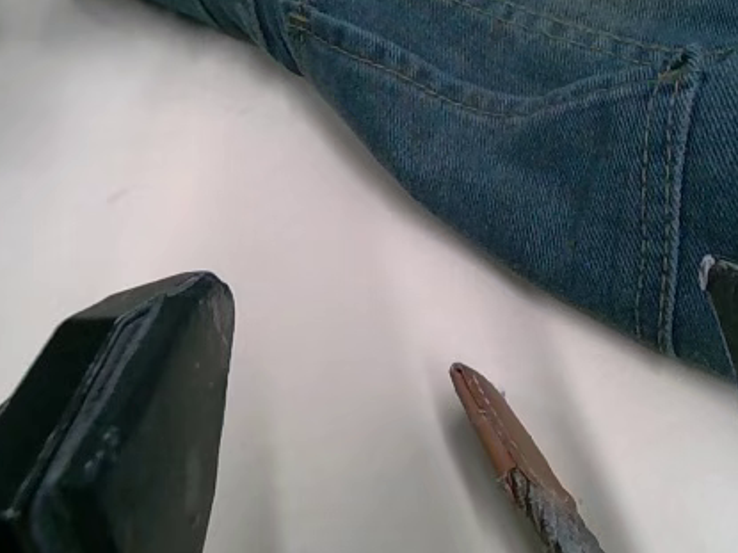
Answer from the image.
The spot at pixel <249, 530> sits 149 millimetres from the camera.
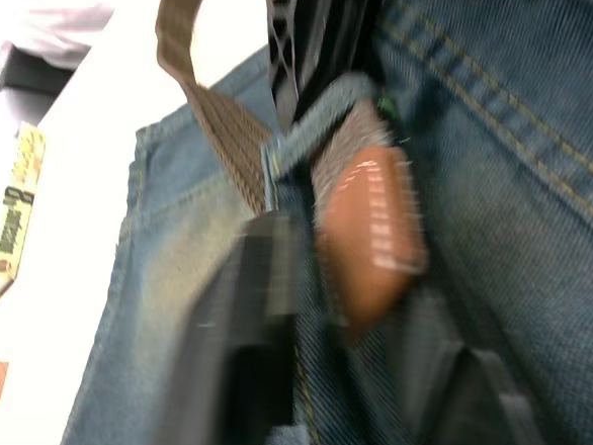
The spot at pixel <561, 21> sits 100 millimetres from the camera.
